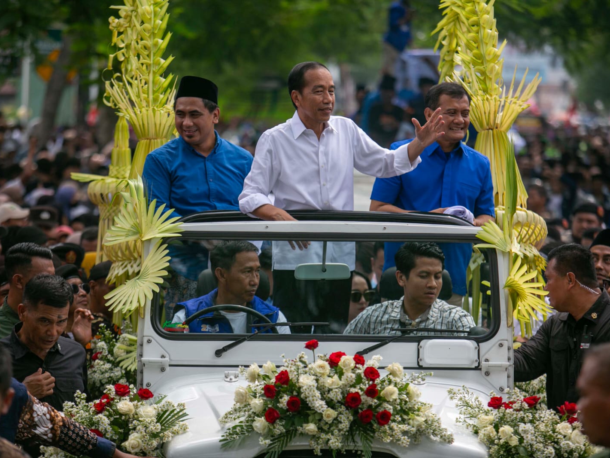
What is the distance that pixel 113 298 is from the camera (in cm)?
1013

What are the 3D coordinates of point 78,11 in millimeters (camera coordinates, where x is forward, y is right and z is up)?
(24356, -2956, 2835)

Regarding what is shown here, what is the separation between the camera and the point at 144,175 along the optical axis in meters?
11.7

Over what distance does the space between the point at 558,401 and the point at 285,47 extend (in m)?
33.8

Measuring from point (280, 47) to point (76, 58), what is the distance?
13.4 metres

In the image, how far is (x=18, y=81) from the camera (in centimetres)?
7898

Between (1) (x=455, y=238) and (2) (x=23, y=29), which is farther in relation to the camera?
(2) (x=23, y=29)

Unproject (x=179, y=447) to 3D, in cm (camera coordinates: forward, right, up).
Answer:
(810, -55, -95)

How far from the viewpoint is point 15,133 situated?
48639 mm

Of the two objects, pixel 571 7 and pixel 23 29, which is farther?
pixel 571 7

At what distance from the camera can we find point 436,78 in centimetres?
3530

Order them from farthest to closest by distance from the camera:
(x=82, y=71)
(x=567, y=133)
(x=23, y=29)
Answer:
(x=567, y=133) → (x=82, y=71) → (x=23, y=29)

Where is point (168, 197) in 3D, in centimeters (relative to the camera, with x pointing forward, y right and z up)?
(1179, -87, 20)

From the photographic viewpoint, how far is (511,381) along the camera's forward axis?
9.74 meters

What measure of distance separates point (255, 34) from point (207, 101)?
23088mm

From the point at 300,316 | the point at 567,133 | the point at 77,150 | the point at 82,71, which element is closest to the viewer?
the point at 300,316

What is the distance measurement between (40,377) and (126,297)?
60cm

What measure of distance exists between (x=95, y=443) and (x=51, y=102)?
3018 centimetres

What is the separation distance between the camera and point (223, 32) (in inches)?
1266

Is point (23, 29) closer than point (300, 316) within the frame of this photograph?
No

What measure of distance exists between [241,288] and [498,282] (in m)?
1.34

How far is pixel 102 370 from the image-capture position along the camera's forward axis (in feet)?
34.7

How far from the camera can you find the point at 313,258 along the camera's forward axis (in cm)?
975
